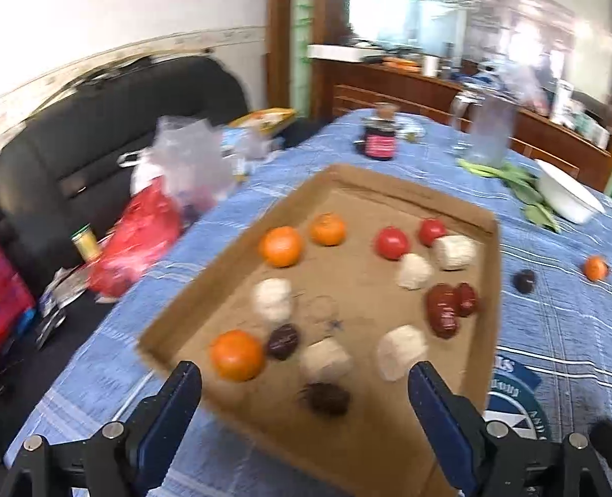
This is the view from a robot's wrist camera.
| farther from lens, point (355, 398) or point (117, 205) | point (117, 205) |
| point (533, 246) range from camera | 12.8in |
| more remote of point (418, 300) and point (155, 200) | point (155, 200) |
| straight-line distance point (355, 398) to point (117, 205) | 36.8in |
| proximity winner point (182, 212) vs point (281, 75) | point (182, 212) |
